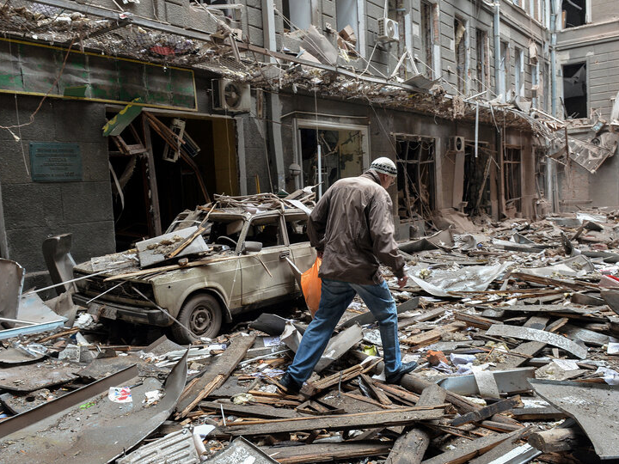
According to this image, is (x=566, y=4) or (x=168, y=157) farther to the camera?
(x=566, y=4)

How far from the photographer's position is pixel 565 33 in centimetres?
2779

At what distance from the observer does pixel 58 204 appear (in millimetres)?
8427

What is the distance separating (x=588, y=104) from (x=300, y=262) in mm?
26323

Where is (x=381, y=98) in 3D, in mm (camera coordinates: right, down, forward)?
(1914, -3556, 13918)

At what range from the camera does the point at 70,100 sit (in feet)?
27.9

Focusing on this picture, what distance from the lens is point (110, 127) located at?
8869mm

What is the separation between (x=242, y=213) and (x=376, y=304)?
3253 mm

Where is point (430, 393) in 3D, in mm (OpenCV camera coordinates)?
(943, 1263, 4067)

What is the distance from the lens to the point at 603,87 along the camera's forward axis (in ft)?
89.1

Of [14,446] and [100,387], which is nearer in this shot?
[14,446]

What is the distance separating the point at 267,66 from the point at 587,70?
23711 millimetres

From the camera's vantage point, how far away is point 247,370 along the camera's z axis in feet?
16.9

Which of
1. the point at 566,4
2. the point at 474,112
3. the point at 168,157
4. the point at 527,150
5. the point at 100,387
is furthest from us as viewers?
the point at 566,4

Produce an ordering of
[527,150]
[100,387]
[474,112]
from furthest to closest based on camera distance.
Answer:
[527,150]
[474,112]
[100,387]

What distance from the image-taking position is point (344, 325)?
20.9ft

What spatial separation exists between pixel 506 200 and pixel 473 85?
5.21 metres

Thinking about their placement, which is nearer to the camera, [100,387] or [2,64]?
[100,387]

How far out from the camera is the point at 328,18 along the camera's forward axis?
13350 mm

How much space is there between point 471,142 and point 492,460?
18.2 meters

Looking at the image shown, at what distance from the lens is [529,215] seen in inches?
937

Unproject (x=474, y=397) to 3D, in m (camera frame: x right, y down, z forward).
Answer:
(1.38, 1.38, 4.35)

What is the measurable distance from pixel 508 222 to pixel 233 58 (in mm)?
13857
